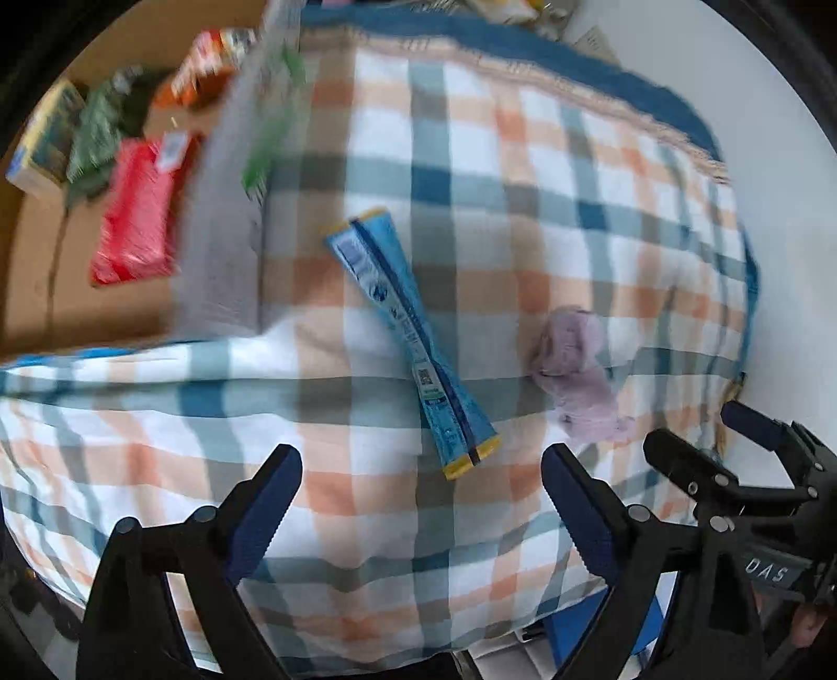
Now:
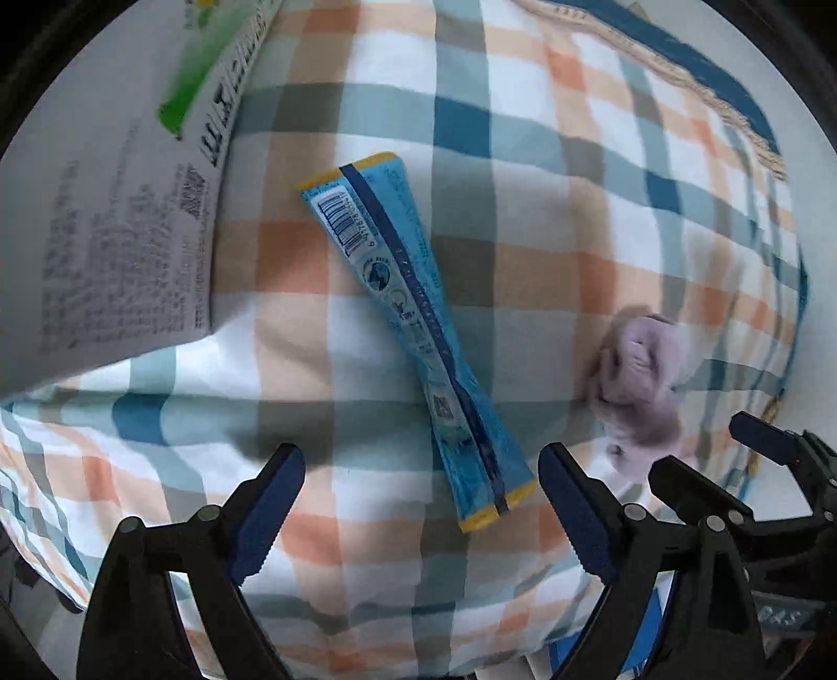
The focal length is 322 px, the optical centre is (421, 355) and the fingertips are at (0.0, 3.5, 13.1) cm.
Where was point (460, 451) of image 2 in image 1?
[439, 407]
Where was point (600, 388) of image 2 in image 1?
[540, 366]
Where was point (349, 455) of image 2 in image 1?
[361, 417]
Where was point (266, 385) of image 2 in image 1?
[302, 367]
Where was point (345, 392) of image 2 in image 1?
[357, 371]
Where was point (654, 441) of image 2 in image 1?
[590, 405]
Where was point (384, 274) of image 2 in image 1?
[383, 292]
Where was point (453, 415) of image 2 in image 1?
[432, 381]
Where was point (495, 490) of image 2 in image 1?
[468, 443]
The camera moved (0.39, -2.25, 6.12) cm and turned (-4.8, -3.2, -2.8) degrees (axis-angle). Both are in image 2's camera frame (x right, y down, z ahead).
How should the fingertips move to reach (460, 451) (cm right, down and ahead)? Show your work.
Same point in image 1: (439, 407)
Lens distortion: small
With the camera's turn undone = (439, 407) rotated by (4.8, 3.2, 2.8) degrees = (455, 381)
Parallax in y = 381 - 451 = -70 px
Pixels from centre = 381 - 355 = 26 px
Depth = (focal length * move down - pixels from centre * move ahead) / parallax = (322 * (-2.25) - 26 * 6.12) / (-70) = (-724.5 - 159.12) / (-70) = -883.62 / (-70) = 12.6 cm
Right of the camera ≈ 1.6 cm
Down from the camera ≈ 3.9 cm
From the fingertips = (right, down, depth) - fingertips = (1.6, 3.9, 12.6) - (0.0, 3.5, 13.1) = (1.6, 0.4, -0.5) cm
Between the fingers? yes
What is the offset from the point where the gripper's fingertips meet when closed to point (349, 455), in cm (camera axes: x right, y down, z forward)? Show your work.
Same point in image 1: (361, 417)
Lens distortion: small
With the camera's turn undone = (361, 417) rotated by (4.8, 3.2, 2.8) degrees = (378, 386)
Parallax in y = 386 - 455 = -69 px
Pixels from centre = 386 - 355 = 31 px
Depth = (focal length * move down - pixels from centre * move ahead) / parallax = (322 * (-2.25) - 31 * 6.12) / (-69) = (-724.5 - 189.72) / (-69) = -914.22 / (-69) = 13.2 cm
Right of the camera ≈ -3.1 cm
Down from the camera ≈ 4.3 cm
From the fingertips = (right, down, depth) - fingertips = (-3.1, 4.3, 13.2) - (0.0, 3.5, 13.1) = (-3.1, 0.8, 0.1) cm
Between the fingers? maybe
